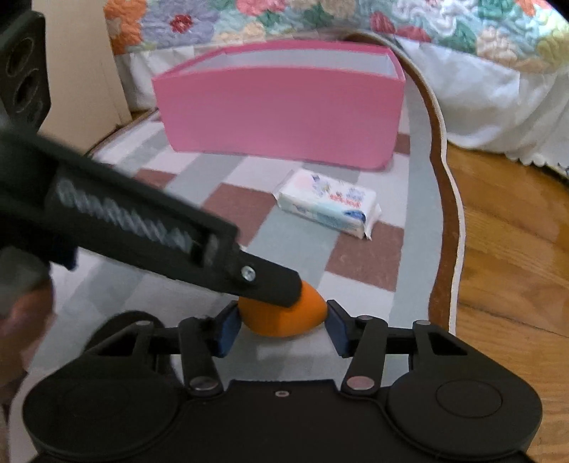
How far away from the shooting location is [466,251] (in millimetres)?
196

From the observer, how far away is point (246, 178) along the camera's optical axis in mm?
263

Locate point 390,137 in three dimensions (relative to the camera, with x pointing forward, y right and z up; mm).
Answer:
(223, 104, 103)

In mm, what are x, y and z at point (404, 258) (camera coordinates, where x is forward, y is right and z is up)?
(191, 96, -10)

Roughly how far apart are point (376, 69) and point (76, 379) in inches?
17.62

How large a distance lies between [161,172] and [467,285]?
1.097ft

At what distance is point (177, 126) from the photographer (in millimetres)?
281

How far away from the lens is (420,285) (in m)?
0.175

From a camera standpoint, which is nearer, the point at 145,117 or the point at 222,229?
the point at 222,229

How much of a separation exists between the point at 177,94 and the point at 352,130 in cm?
19.3

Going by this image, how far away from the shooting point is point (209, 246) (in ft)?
0.255

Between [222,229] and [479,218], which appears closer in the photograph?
[222,229]

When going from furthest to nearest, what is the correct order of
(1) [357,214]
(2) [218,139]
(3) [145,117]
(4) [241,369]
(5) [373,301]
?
1. (3) [145,117]
2. (2) [218,139]
3. (1) [357,214]
4. (5) [373,301]
5. (4) [241,369]

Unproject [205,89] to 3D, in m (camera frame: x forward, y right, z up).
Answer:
(0.234, -0.080, 0.162)

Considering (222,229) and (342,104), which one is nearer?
(222,229)

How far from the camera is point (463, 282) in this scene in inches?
6.94

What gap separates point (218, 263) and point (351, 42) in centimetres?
46.9

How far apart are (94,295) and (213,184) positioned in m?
0.158

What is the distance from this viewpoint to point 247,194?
245 millimetres

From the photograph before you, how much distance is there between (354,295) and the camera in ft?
0.570

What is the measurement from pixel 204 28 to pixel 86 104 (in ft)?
0.859

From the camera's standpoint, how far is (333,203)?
203mm

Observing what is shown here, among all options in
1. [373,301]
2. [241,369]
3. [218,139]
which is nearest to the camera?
[241,369]
